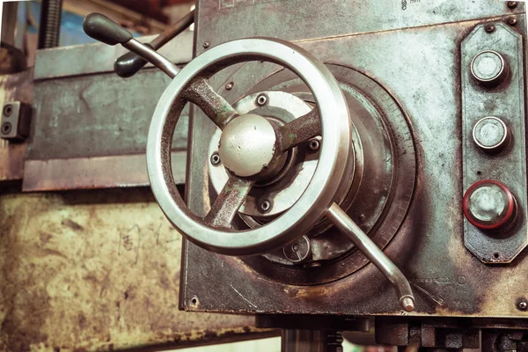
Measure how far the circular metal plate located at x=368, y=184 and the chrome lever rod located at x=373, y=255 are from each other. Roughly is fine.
0.14 meters
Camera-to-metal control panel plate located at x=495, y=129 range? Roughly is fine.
1.15 meters
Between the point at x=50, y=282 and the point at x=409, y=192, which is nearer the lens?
the point at x=409, y=192
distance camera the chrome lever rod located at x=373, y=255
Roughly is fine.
1.10 meters
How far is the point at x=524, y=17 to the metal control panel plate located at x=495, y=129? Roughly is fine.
0.15 meters
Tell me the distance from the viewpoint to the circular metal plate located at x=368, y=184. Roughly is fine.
1.21 meters
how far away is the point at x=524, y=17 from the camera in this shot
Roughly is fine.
1.18 meters
